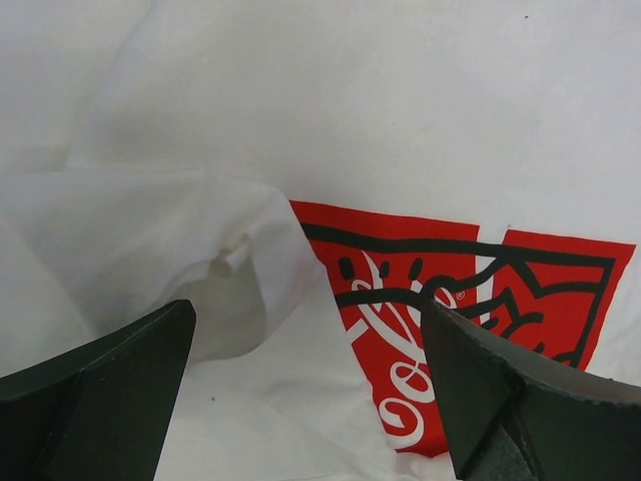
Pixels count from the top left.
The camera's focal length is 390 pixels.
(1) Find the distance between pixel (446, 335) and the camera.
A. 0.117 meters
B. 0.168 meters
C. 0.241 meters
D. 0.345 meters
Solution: A.
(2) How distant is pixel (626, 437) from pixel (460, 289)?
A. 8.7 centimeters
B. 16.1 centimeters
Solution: B.
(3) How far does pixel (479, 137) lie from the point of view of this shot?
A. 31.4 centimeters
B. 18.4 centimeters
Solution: B.
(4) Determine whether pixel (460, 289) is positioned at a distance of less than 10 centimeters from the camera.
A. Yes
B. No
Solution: B.
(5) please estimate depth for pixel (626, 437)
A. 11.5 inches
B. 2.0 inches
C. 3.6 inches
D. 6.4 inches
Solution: B.
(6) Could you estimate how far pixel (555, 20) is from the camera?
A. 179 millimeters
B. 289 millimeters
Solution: A.
